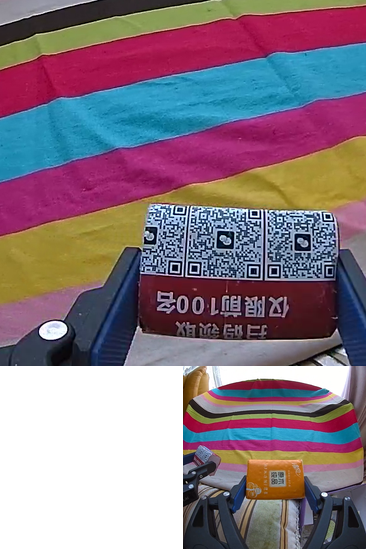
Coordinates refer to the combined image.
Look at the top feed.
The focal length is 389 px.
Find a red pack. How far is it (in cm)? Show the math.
Location: (238, 270)
Edges: (139, 269), (336, 278)
Size in pixels = sqrt((336 - 139)^2 + (278 - 269)^2) = 197 px
Real size ≈ 5.6 cm
Depth = focal length * real size / size in pixels = 389 * 5.6 / 197 = 11.1 cm
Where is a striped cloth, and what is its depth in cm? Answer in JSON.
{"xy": [140, 72], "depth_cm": 30.6}
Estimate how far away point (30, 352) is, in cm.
6.6
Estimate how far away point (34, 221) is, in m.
0.217
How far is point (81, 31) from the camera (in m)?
0.341
